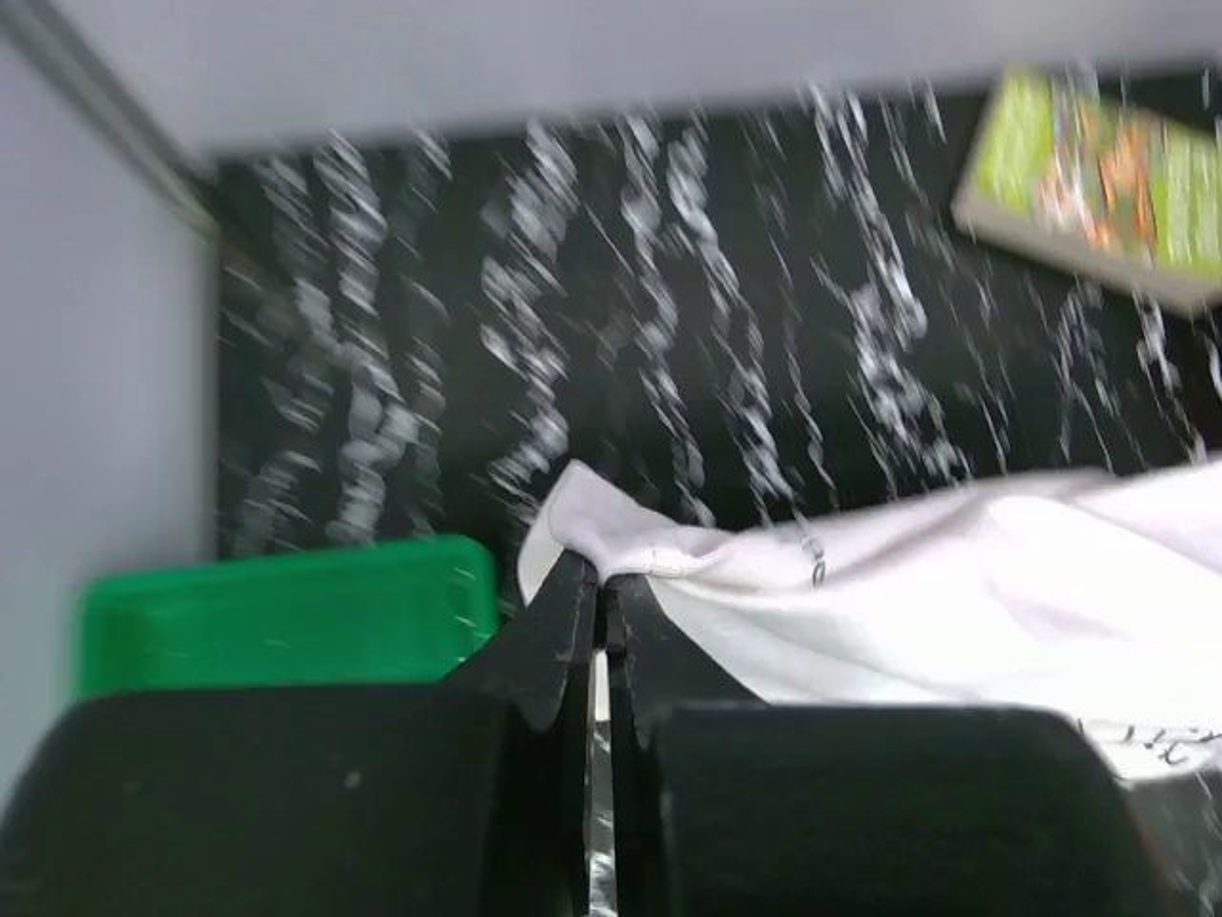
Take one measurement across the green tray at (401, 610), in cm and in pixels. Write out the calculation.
True size: about 24.4 cm
Edges: (80, 643), (496, 603)
Size in the image = sqrt((496 - 80)^2 + (643 - 603)^2) = 418 px
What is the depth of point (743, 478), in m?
0.53
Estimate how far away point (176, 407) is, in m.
0.54
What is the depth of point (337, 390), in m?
0.54
